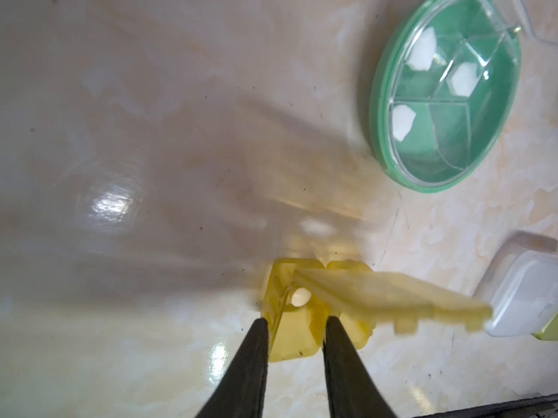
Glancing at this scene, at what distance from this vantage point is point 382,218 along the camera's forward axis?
0.12 metres

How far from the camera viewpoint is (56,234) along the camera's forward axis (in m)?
0.08

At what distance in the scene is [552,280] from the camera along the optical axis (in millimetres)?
167

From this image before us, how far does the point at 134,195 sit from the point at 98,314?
0.05 meters

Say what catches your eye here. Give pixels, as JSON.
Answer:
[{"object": "small amber translucent plastic pillbox", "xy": [293, 340]}]

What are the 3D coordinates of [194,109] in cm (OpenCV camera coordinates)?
(-2.8, -3.1, 7.9)

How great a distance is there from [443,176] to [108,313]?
14.9 centimetres

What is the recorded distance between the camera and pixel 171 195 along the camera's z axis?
0.283 ft

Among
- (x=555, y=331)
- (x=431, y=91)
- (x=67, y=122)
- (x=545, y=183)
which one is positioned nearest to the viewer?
(x=67, y=122)

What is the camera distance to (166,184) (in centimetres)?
8.4

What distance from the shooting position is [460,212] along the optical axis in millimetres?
138

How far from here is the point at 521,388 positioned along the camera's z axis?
0.31m

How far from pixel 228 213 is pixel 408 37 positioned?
85mm

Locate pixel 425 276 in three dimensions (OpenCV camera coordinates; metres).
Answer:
(0.096, 0.041, 0.149)

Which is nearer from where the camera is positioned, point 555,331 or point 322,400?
point 322,400

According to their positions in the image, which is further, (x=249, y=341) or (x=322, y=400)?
(x=322, y=400)

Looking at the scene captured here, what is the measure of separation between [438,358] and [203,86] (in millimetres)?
256

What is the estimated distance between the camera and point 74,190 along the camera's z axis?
0.255 ft
